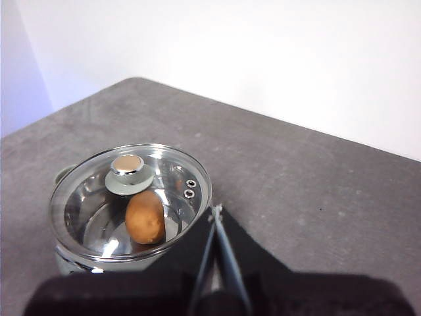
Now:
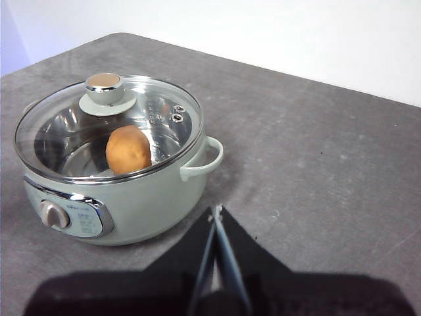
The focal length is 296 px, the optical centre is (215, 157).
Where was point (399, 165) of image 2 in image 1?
[393, 223]
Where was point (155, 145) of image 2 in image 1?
[167, 204]
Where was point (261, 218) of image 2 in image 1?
hidden
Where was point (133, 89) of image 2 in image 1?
[150, 155]
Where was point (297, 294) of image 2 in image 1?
on the gripper
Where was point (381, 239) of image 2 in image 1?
hidden
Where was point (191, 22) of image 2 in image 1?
[201, 73]
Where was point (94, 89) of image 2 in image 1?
[118, 172]
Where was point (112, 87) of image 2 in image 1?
[134, 171]
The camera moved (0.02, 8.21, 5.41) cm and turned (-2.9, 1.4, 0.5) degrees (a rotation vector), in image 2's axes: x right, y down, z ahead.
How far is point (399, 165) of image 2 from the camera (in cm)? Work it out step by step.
Match in image 1: (393, 223)
Lens distortion: small
Corrected for the turn = (393, 223) rotated by (2.9, -1.4, -0.5) degrees = (382, 205)
Disparity in y = 205 - 165 = 40 px
Pixels from centre = 205 - 157 = 48 px
Depth = (focal length * move down - pixels from centre * move ahead) / disparity = (296 * 8.21 - 48 * 5.41) / 40 = (2430.16 - 259.68) / 40 = 2170.48 / 40 = 54.3 cm
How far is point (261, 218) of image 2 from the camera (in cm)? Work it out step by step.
Match in image 1: hidden, so can't triangulate
Depth by eye ≈ 45.1 cm
